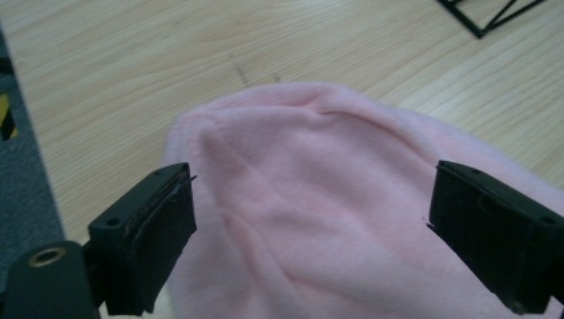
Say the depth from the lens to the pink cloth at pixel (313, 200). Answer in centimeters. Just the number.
17.6
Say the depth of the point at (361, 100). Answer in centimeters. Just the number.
18.6
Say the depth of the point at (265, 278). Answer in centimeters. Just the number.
16.4
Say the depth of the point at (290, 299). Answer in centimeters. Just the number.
15.9
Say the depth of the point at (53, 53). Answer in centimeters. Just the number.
23.2
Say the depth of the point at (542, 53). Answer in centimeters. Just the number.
19.7
